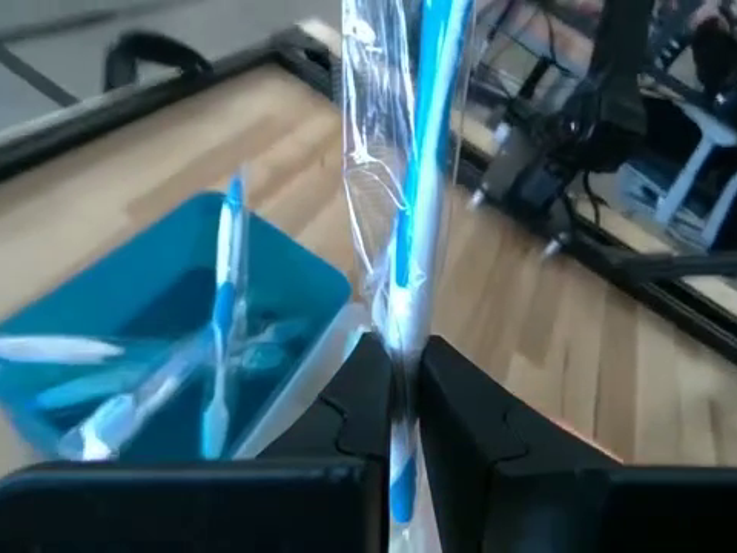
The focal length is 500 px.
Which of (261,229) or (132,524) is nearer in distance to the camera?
(132,524)

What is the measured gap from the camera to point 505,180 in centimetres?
60.7

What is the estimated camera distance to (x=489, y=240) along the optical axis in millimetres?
572

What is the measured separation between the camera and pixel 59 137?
39.0 centimetres

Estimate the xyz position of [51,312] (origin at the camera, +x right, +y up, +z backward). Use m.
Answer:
(-0.165, -0.019, -0.253)

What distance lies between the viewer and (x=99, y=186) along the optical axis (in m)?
0.394

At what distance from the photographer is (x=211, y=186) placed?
0.446 meters

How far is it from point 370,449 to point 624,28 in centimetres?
59.6

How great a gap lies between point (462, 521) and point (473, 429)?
14 mm

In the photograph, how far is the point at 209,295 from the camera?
36.6 cm

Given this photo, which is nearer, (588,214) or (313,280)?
(313,280)

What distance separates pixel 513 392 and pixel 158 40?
471 mm

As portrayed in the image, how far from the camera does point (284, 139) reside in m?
0.539

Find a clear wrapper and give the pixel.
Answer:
[403,231]

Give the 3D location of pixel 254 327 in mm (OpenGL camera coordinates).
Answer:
(-81, -36, -350)

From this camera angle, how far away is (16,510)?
34 mm

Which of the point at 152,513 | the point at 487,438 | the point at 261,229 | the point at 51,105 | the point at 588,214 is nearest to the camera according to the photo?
the point at 152,513

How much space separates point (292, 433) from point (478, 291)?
455 millimetres
